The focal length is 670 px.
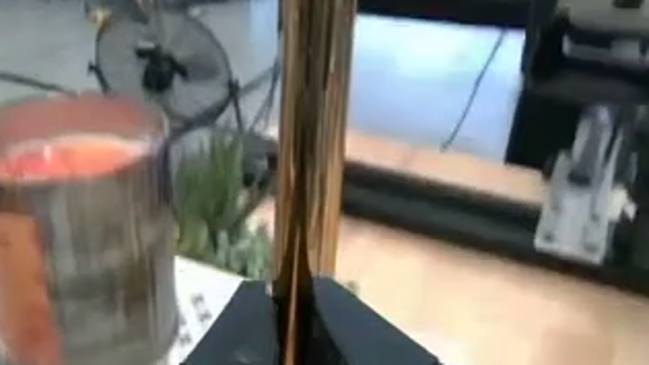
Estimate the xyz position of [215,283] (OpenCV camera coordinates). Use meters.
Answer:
(-0.049, 0.044, 0.291)

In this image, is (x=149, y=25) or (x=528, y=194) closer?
(x=528, y=194)

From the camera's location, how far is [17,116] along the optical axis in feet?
0.763

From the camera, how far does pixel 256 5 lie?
4.163 meters

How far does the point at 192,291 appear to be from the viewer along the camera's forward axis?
11.20 inches

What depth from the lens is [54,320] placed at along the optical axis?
21.0 centimetres

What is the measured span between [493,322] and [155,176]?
34.9 cm

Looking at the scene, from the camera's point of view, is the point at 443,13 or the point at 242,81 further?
the point at 242,81

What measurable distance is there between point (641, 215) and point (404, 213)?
17.6cm

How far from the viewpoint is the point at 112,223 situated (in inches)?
8.02

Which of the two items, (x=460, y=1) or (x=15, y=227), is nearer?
(x=15, y=227)

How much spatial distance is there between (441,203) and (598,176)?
0.489 feet

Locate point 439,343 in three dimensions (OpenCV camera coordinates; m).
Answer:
(0.077, 0.110, 0.473)

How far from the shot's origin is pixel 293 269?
100mm

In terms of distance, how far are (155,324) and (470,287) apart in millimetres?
341

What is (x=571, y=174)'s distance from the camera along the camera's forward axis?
25.98 inches

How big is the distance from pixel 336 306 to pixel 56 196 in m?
0.127

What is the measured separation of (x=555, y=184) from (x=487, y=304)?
0.184 meters

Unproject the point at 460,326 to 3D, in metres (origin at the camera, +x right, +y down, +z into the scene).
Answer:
(0.094, 0.102, 0.491)

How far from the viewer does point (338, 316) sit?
3.57 inches

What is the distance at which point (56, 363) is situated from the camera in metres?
0.219

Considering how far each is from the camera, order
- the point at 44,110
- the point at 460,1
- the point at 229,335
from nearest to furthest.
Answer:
1. the point at 229,335
2. the point at 44,110
3. the point at 460,1

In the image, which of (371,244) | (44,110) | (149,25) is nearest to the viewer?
(44,110)
